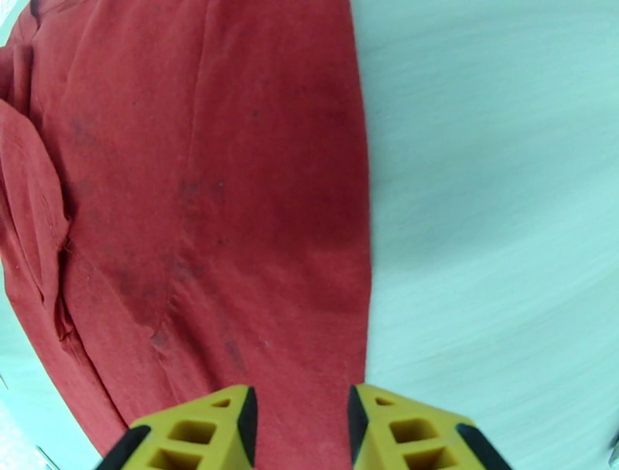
How much greater is the camera distance to point <258, 398> than to point <446, 292>?
A) 37 mm
B) 25 mm
=> B
What's the distance to point <280, 246> from the camera position?
A) 62 mm
B) 124 mm
C) 30 mm
=> B
When you look at this picture and think about how far things are from the camera, which would you say is nearer, point <176, 434> or point <51, 340>?
A) point <51, 340>
B) point <176, 434>
=> B
How far from the camera would you say point <535, 347> is?
A) 119 mm
B) 172 mm
=> A
